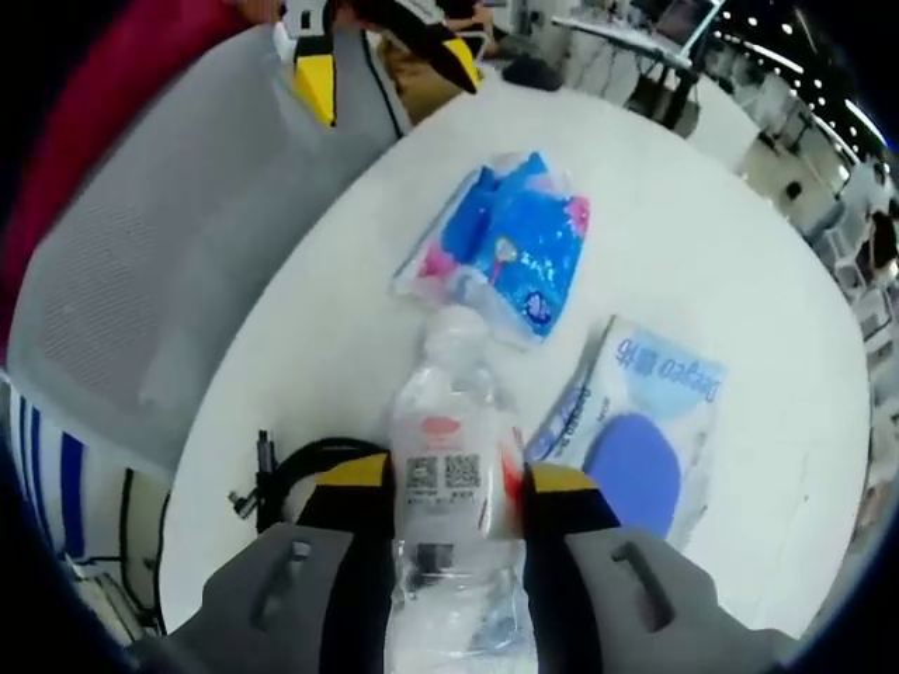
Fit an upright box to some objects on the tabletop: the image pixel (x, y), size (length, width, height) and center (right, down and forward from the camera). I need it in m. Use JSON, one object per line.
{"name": "blue wipes package", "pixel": [507, 246], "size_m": [0.133, 0.103, 0.035], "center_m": [0.039, -0.070, 0.190]}

